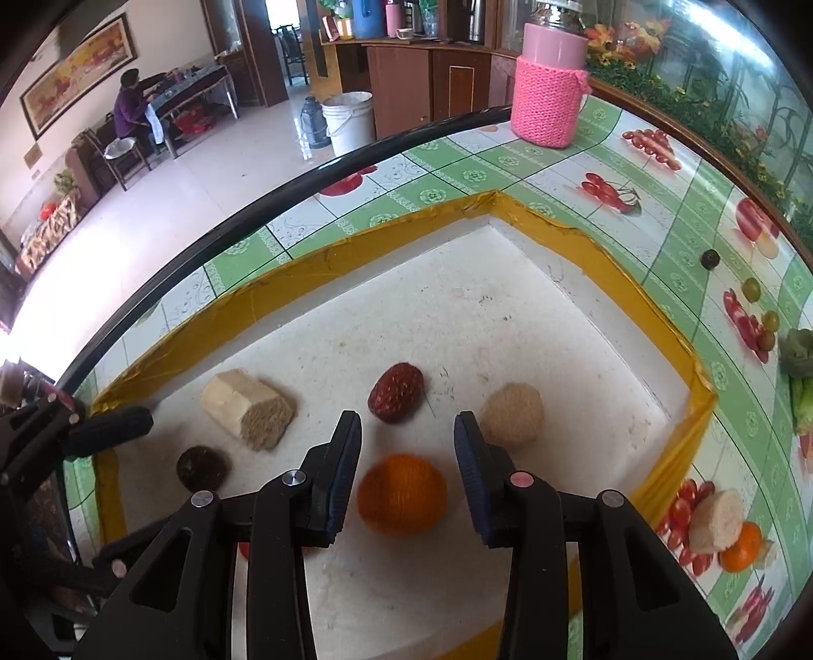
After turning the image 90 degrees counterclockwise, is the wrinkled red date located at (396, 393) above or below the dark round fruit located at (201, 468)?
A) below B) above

B

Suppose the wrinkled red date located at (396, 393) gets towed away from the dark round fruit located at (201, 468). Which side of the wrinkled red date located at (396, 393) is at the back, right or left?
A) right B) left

B

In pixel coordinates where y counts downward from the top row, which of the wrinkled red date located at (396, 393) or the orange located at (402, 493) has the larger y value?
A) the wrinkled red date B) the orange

B

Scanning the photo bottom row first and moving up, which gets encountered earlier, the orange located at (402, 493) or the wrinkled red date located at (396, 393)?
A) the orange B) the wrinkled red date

A

